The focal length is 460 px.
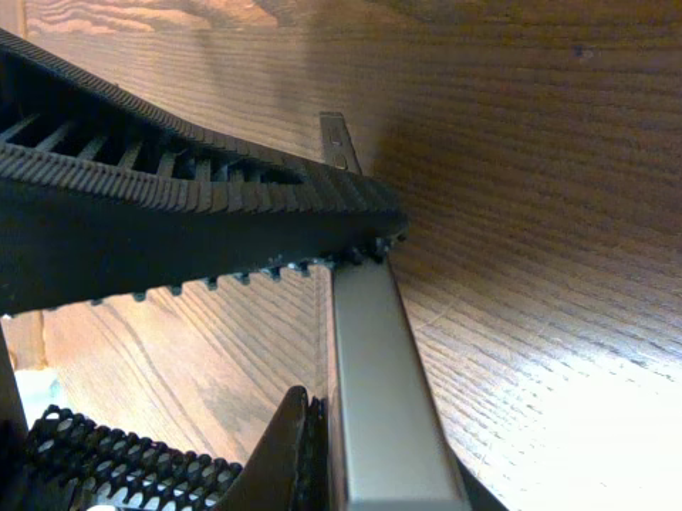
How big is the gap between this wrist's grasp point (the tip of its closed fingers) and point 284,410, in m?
0.015

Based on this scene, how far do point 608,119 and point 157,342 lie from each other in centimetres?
32.6

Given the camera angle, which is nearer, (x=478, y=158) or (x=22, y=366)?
(x=478, y=158)

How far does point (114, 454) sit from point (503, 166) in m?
0.128

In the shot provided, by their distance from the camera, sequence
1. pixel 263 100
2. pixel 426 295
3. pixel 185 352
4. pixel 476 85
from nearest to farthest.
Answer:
pixel 476 85
pixel 426 295
pixel 263 100
pixel 185 352

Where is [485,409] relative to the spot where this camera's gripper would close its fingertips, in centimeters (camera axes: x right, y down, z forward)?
(4.7, 1.4, 5.1)

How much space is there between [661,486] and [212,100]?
0.806ft

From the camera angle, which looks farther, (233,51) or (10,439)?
(233,51)

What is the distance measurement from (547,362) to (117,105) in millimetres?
122

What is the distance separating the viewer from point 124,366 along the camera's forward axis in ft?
1.346

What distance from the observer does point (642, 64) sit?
106 mm

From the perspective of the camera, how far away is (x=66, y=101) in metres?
0.066

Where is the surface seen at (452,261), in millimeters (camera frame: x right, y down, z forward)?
(36, 2, 150)

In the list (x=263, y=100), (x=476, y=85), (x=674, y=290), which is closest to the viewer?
(x=674, y=290)

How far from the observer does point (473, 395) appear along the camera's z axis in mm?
148

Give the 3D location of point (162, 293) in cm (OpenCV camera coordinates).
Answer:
(-12.7, 2.7, 32.6)

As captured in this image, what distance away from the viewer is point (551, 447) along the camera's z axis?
0.431 ft

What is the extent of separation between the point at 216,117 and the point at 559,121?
181 millimetres

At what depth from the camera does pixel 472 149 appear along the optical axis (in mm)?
140

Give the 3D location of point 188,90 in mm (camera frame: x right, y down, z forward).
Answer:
(-90, -97, 268)

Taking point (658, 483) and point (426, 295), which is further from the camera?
point (426, 295)

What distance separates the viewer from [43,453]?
4.31 inches

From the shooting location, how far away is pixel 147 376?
0.370 m

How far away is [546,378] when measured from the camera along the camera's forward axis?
131mm

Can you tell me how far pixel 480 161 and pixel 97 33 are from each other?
0.369m

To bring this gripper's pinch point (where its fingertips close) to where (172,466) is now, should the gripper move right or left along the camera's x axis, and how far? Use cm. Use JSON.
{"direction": "left", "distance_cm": 4.0}

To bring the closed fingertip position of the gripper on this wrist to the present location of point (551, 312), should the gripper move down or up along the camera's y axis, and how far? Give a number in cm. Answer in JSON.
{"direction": "up", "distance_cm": 1.8}
